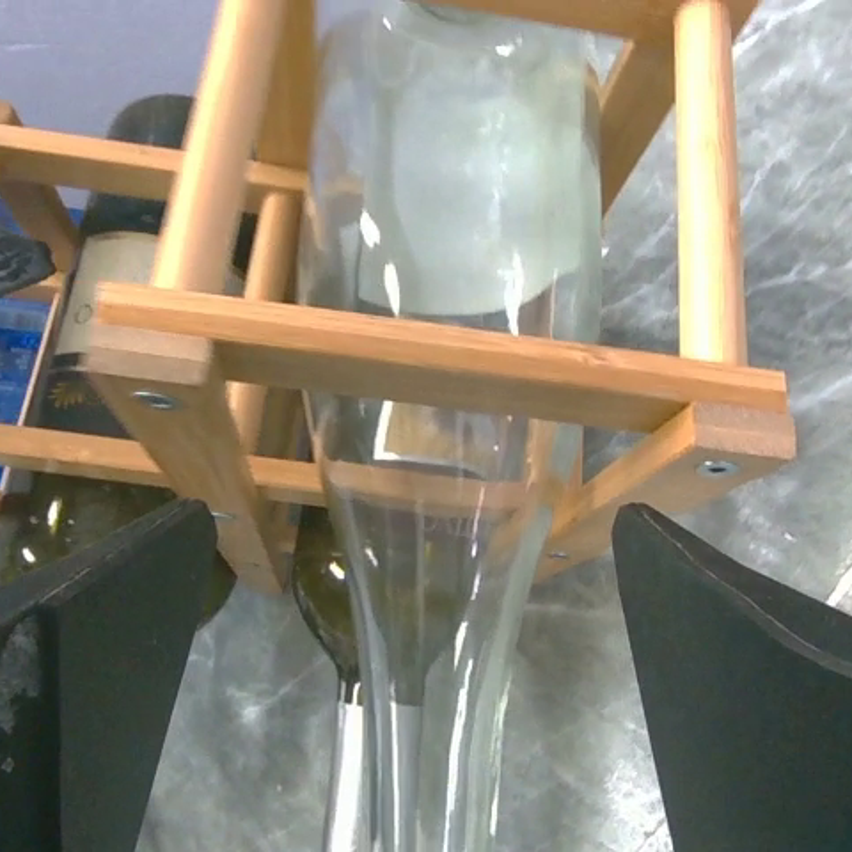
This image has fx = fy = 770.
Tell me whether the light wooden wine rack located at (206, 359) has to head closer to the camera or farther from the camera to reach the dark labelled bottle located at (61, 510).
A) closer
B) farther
B)
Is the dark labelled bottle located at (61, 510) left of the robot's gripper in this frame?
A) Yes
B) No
A)
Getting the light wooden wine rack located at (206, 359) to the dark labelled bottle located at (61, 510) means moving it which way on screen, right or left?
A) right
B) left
B)
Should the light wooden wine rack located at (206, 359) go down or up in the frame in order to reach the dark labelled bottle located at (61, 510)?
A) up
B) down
B)
